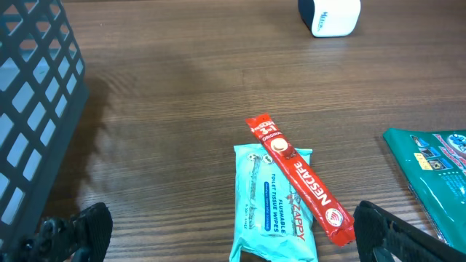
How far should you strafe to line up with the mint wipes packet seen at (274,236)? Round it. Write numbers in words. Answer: Three centimetres right.
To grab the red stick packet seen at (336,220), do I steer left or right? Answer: Right.
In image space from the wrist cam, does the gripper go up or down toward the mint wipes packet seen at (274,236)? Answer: Down.
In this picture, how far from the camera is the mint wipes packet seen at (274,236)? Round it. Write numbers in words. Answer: Nineteen centimetres.
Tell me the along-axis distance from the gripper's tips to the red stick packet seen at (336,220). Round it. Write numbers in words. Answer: Seven centimetres.
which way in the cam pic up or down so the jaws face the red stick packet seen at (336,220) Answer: Down.
